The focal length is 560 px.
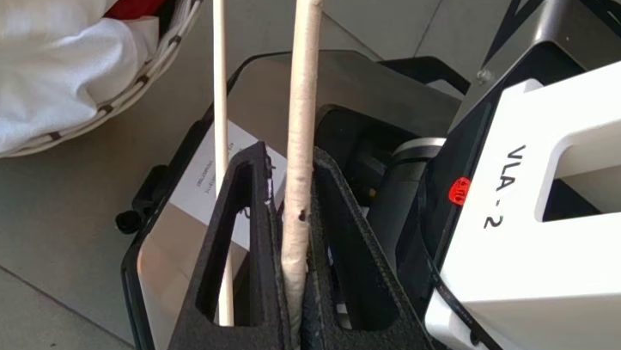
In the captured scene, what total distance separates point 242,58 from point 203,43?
6.4 cm

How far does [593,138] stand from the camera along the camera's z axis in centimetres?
35.1

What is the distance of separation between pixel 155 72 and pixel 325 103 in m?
0.222

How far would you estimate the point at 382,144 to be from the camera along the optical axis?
2.071 ft

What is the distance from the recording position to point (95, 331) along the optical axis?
2.170ft

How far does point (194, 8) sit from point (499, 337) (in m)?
0.326

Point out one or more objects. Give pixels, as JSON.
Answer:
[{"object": "hanger", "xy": [302, 82]}]

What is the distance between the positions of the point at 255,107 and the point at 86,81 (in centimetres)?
21.6

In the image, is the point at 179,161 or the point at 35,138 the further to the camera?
the point at 179,161

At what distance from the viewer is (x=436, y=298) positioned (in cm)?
37.7

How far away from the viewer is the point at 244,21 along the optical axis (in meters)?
0.868

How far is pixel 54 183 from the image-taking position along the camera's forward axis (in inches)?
26.46

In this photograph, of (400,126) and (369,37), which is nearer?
(400,126)

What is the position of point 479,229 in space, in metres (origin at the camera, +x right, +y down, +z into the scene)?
(0.104, 0.034, 0.368)

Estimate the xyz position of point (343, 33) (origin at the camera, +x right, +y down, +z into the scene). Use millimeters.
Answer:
(51, -238, 957)

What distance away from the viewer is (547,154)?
0.359 m

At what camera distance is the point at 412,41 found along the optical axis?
102.6 cm

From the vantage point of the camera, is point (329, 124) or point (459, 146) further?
point (329, 124)
